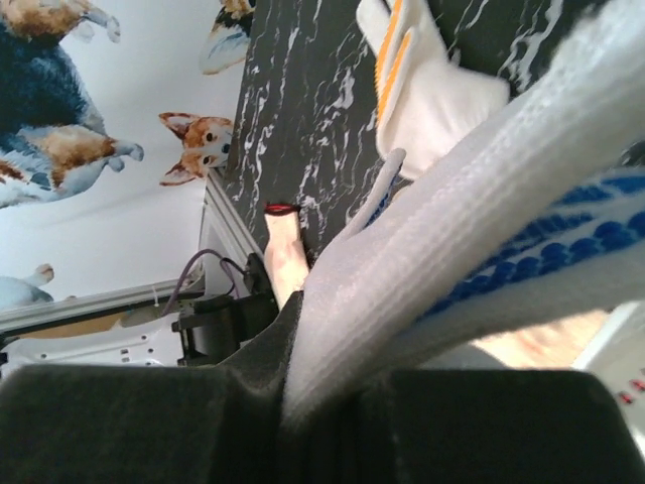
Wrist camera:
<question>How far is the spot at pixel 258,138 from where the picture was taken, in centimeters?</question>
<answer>58.1</answer>
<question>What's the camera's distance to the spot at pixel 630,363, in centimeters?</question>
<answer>21.9</answer>
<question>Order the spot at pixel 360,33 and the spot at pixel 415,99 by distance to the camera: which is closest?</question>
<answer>spot at pixel 415,99</answer>
